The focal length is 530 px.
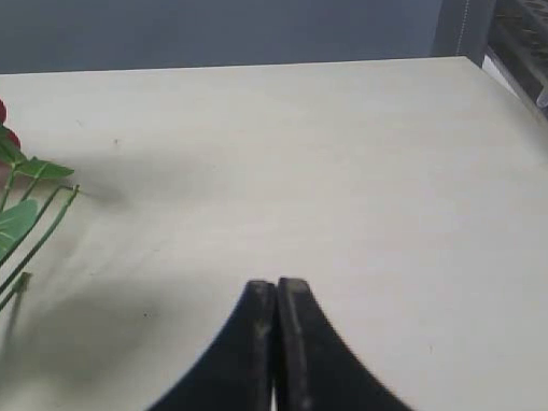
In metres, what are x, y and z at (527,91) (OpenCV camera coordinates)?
(0.270, -0.121, 0.562)

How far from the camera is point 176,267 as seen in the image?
383 mm

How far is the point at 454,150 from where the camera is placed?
505 mm

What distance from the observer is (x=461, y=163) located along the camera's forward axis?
488 millimetres

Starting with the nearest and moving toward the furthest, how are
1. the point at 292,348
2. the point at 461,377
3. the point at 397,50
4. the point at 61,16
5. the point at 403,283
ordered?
the point at 292,348 < the point at 461,377 < the point at 403,283 < the point at 61,16 < the point at 397,50

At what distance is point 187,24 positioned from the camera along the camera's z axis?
865mm

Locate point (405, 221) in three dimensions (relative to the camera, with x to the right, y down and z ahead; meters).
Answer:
(0.104, 0.012, 0.420)

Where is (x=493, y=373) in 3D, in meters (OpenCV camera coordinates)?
(0.126, 0.096, 0.311)

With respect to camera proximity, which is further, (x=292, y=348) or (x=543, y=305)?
(x=543, y=305)

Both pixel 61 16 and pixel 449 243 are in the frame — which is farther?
pixel 61 16

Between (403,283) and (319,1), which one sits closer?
(403,283)

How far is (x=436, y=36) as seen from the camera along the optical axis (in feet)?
3.22

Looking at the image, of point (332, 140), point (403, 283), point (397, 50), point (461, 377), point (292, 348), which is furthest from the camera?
point (397, 50)

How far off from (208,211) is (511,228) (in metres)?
0.24

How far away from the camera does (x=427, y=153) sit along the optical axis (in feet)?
1.65

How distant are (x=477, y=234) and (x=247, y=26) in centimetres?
61.0

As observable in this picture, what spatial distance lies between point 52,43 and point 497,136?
27.10 inches

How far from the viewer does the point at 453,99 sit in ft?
1.95

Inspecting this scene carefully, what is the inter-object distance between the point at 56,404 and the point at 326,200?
0.801ft

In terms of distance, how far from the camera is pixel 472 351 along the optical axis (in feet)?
1.06

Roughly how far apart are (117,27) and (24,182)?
470 millimetres

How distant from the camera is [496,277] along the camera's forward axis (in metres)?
0.37

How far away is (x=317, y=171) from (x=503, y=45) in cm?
31.9
